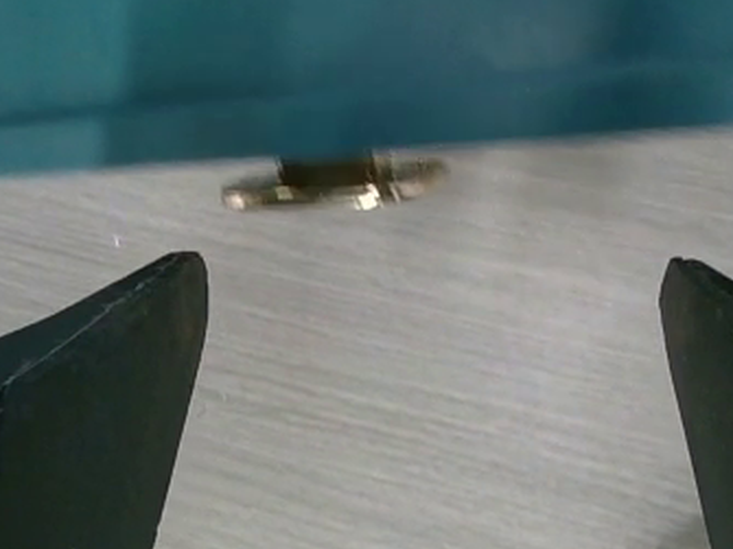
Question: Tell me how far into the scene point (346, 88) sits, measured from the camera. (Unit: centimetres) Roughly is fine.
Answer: Roughly 11 cm.

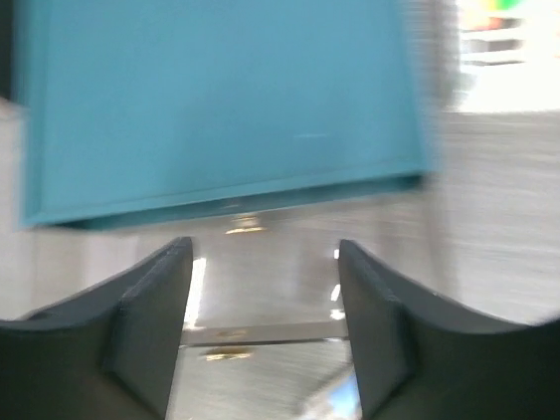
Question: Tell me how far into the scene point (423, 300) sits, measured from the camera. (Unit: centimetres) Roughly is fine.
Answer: Roughly 9 cm.

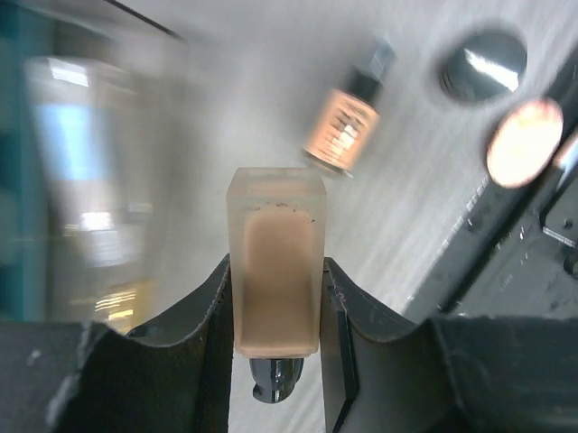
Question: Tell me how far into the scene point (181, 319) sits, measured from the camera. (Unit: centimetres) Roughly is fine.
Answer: Roughly 8 cm.

